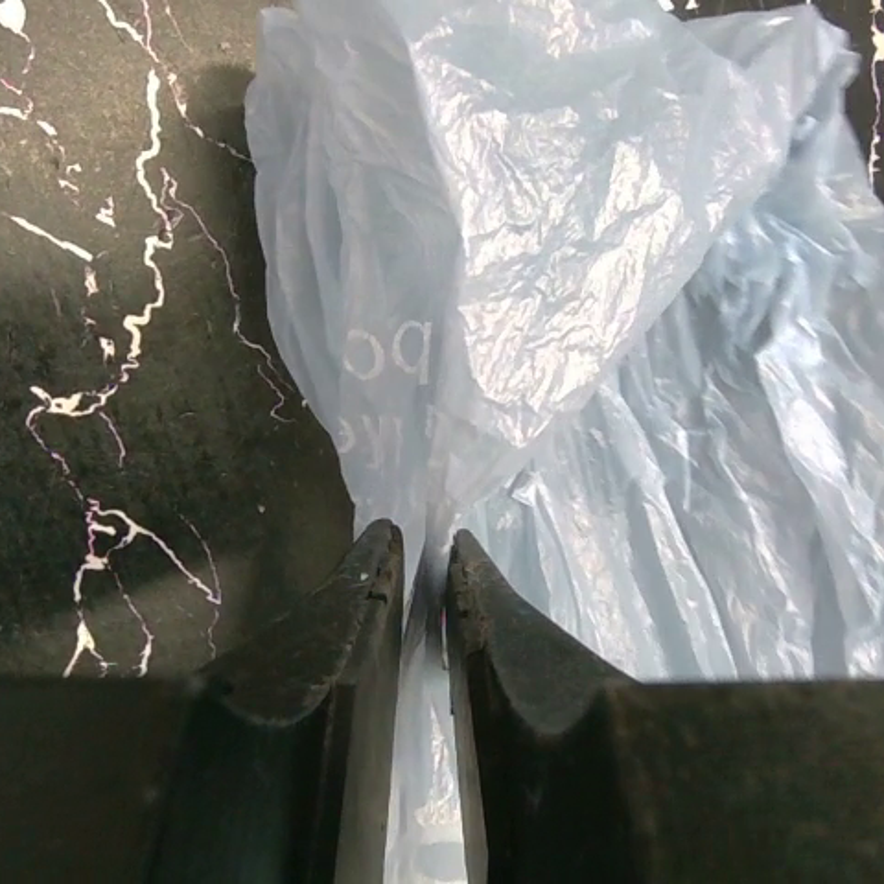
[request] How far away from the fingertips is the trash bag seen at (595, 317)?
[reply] 5.2 cm.
